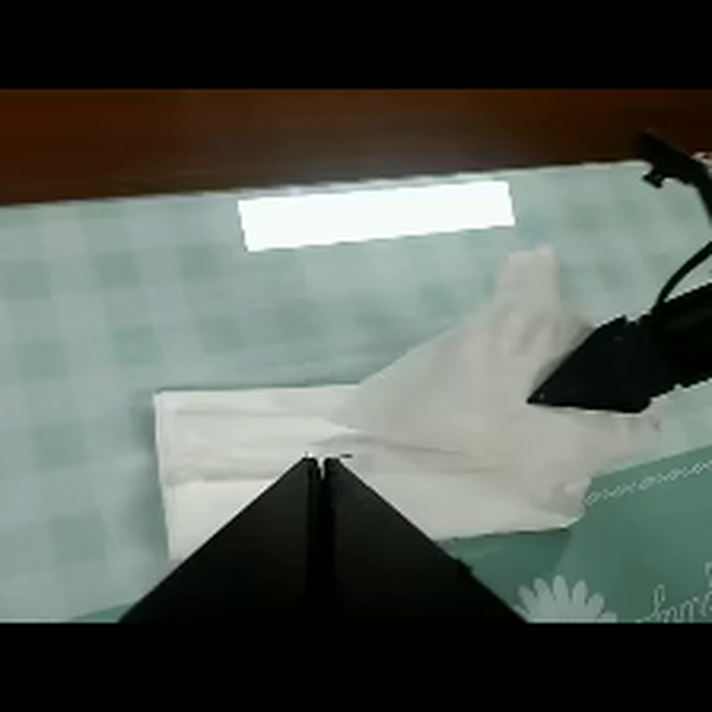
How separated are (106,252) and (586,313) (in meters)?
0.499

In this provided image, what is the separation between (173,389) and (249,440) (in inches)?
3.08

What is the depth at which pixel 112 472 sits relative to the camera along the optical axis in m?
0.605

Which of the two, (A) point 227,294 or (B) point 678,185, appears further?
(B) point 678,185

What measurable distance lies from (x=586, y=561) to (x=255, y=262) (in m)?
0.411

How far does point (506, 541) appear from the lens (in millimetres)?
676

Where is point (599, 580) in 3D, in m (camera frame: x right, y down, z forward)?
(0.239, 0.190, 0.683)

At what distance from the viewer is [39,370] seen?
0.624 m

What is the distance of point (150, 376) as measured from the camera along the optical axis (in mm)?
650

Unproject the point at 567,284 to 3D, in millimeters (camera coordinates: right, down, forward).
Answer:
(258, -92, 835)

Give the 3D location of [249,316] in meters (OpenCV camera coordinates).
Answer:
(-0.076, -0.048, 0.704)

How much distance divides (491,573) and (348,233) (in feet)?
1.176

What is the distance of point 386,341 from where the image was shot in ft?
2.410

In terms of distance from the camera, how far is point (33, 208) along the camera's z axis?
689mm

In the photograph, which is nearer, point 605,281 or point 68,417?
point 68,417

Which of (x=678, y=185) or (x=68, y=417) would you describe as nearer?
(x=68, y=417)

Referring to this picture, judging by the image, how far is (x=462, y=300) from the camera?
2.572ft

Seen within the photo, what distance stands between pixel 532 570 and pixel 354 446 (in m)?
0.190

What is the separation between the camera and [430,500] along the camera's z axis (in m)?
0.673

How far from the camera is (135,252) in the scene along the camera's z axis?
0.698 meters

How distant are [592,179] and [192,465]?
1.995ft
